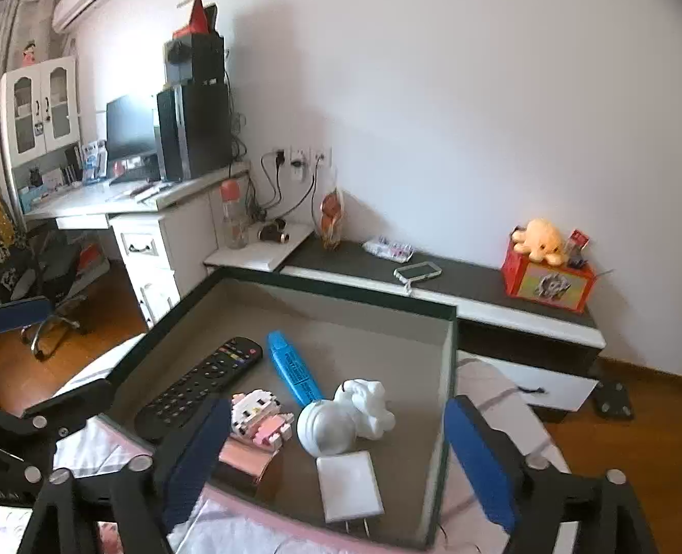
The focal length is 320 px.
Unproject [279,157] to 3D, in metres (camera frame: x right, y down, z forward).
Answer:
(-0.243, -0.488, 1.195)

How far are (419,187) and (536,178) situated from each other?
0.445 metres

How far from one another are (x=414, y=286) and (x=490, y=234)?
1.294 ft

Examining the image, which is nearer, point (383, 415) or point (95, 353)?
point (383, 415)

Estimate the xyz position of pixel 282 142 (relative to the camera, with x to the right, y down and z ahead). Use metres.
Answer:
(-0.231, -0.545, 1.172)

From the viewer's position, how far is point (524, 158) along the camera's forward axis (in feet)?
3.043

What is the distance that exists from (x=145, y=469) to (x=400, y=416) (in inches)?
8.94

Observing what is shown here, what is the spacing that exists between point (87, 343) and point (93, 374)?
57.74 inches

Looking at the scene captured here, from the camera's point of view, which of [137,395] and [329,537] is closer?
[329,537]

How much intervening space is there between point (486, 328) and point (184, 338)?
3.059ft

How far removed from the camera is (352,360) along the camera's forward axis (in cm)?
30.7

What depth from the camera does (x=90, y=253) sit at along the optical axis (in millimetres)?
1694

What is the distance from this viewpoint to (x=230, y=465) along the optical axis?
0.163 meters

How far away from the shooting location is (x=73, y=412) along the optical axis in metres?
0.090

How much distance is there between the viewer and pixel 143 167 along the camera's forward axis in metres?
1.294

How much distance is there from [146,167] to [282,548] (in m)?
1.590

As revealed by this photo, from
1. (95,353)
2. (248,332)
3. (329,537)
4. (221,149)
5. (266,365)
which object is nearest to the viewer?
(329,537)

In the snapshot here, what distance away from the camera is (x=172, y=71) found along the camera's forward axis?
840mm

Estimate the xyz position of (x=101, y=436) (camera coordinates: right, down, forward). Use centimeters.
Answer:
(-22.7, 14.1, 20.4)

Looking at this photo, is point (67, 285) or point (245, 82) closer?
point (245, 82)

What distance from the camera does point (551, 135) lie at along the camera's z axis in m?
0.849

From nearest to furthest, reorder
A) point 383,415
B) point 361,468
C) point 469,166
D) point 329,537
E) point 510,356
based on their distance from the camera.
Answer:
point 329,537 < point 361,468 < point 383,415 < point 510,356 < point 469,166

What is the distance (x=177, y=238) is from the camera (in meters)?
0.940
